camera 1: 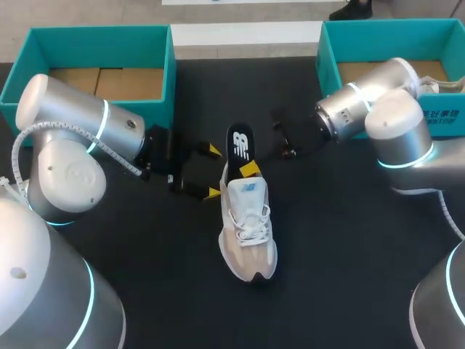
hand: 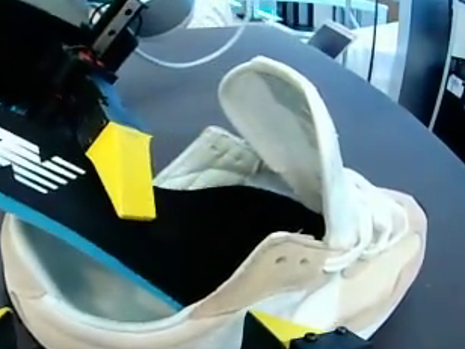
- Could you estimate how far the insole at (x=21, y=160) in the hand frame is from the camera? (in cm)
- 9.5 cm
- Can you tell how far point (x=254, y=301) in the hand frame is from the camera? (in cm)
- 12.3 cm
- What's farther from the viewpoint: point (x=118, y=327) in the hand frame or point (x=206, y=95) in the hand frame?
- point (x=206, y=95) in the hand frame
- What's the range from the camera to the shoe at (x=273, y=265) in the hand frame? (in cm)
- 11.9 cm
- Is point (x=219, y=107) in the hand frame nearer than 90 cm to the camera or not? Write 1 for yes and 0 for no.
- 1
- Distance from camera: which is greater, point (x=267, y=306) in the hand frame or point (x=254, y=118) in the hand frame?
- point (x=254, y=118) in the hand frame
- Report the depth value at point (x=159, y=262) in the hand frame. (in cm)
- 12.2 cm
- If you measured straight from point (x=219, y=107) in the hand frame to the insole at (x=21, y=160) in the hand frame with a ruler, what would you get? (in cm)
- 38.0 cm
